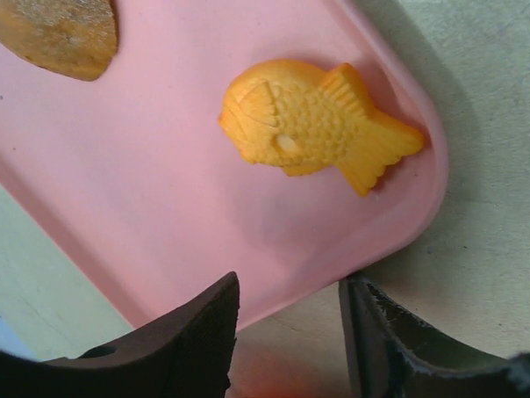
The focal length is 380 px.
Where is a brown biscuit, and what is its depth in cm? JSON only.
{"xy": [49, 31], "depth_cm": 13.2}
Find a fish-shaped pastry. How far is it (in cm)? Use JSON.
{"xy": [316, 124], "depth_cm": 10.6}
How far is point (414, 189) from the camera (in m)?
0.115
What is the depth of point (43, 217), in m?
0.226
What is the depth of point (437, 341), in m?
0.080
